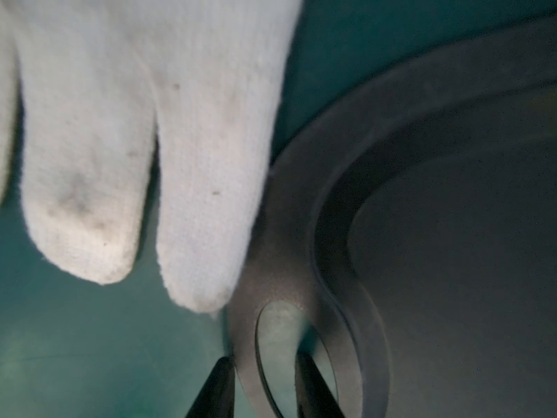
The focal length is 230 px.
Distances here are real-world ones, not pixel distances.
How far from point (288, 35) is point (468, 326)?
9.2 cm

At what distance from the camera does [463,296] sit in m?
0.07

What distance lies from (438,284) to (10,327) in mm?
176

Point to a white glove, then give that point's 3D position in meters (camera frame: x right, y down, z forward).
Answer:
(139, 144), at (-0.034, -0.015, 0.056)

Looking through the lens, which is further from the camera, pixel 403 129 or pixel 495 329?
pixel 495 329

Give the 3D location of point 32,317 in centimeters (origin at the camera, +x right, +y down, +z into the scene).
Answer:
(-10.8, 4.4, 9.5)

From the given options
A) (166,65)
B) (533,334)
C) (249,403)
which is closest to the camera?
(166,65)

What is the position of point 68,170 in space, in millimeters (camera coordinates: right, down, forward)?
(-55, -9, 58)

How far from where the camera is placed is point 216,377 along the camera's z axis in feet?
0.24

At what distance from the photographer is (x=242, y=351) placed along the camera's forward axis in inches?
3.49

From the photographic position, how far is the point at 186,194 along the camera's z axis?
0.06 metres

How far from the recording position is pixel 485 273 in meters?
0.07

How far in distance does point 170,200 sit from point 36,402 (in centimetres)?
18.5

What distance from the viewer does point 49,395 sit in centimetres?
12.7

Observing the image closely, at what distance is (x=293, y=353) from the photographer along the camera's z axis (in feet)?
0.28

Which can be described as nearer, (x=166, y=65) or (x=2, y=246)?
(x=166, y=65)

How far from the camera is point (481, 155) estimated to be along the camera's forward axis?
5.3 centimetres

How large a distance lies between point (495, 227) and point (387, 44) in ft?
0.16
